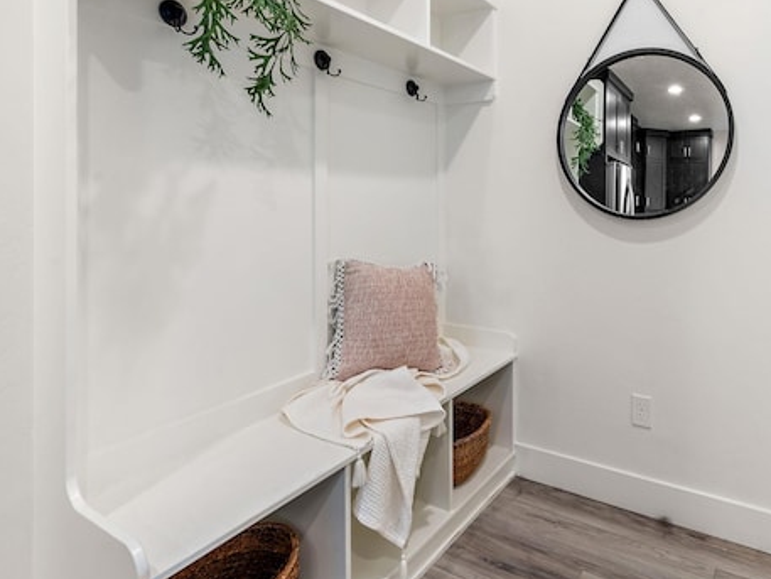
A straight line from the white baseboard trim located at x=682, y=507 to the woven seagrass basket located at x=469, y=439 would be 2 feet long.
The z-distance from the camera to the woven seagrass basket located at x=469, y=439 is 6 feet.
